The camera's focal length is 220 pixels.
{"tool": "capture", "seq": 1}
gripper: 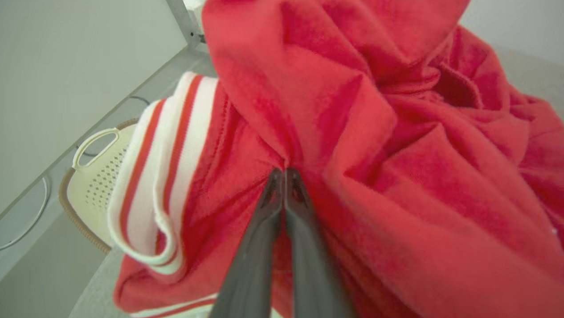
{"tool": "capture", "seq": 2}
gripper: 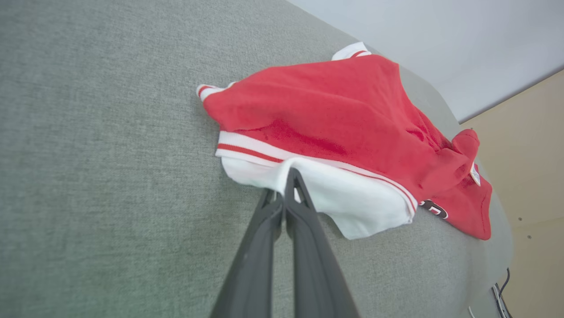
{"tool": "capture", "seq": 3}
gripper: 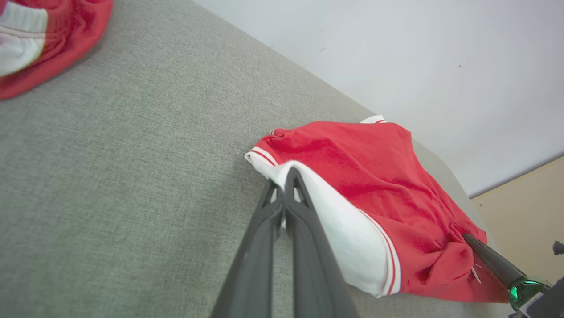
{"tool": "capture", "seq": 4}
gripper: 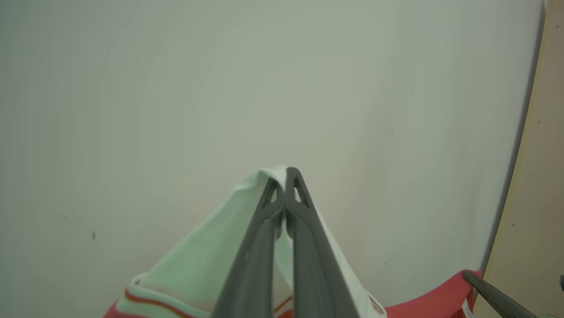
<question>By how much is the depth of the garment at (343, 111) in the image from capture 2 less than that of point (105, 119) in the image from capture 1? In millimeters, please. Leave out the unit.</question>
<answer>449</answer>
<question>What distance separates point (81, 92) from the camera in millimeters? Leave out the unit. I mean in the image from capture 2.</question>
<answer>108</answer>
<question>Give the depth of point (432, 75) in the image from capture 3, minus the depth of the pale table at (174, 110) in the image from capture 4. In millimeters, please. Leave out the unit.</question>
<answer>394</answer>
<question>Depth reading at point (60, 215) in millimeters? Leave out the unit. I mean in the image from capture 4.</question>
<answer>195</answer>
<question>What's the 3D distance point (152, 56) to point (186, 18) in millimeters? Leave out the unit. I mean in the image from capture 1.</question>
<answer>162</answer>
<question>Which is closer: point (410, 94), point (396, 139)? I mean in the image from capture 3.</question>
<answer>point (396, 139)</answer>
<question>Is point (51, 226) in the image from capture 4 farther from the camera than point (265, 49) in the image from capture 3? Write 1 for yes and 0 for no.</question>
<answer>0</answer>
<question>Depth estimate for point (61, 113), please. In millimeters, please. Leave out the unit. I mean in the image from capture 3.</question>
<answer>118</answer>
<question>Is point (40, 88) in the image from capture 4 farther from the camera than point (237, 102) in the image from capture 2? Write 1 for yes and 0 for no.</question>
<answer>1</answer>
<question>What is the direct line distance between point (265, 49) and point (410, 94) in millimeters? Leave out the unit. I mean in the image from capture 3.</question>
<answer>565</answer>
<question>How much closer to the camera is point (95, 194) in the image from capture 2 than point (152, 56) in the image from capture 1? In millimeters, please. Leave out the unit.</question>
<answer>558</answer>
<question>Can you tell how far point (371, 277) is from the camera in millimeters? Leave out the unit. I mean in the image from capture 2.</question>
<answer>175</answer>
